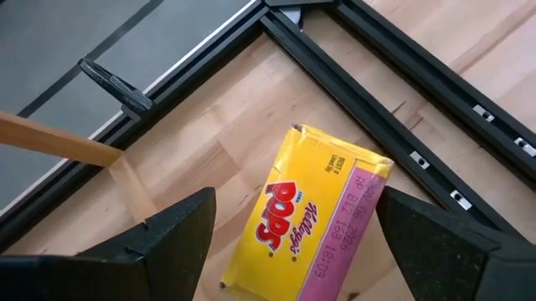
Tell me the distance from the viewpoint to the yellow cereal box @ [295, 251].
=> 10.3 centimeters
If I want the fingers aimed exactly at the yellow cereal box, how do I shift them without going forward?
=> 0.2 centimeters to the left and 1.6 centimeters down
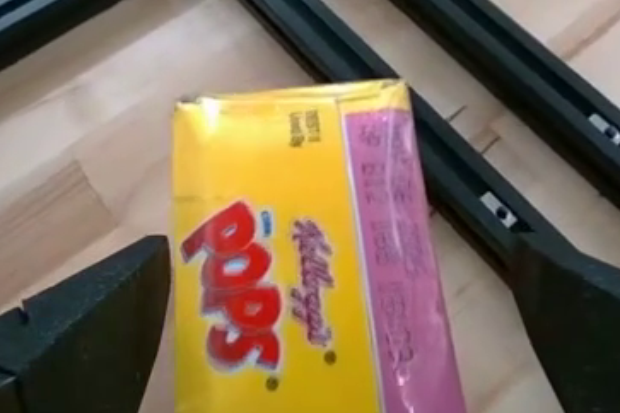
Tell me the distance from the viewpoint to the yellow cereal box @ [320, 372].
=> 7.9 centimeters
If I want the fingers aimed exactly at the yellow cereal box, how do I shift them without going forward?
=> 0.7 centimeters to the left and 0.0 centimeters down
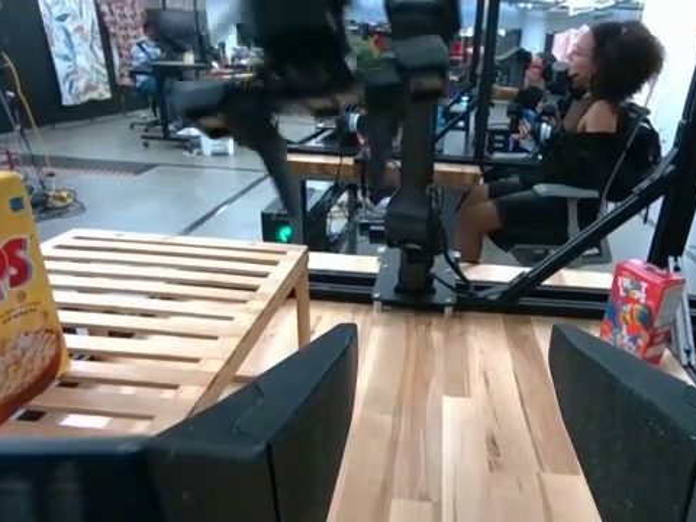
Tell me the distance from the viewpoint to the yellow cereal box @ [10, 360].
=> 24.3 centimeters
If I want the fingers aimed exactly at the yellow cereal box, how do I shift them without going forward?
=> 22.3 centimeters to the left and 7.5 centimeters down
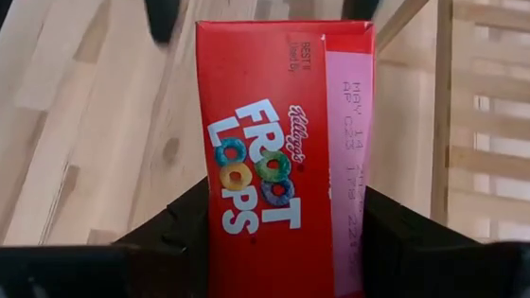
Tell me the distance from the viewpoint to the red cardboard cereal box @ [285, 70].
=> 7.2 centimeters
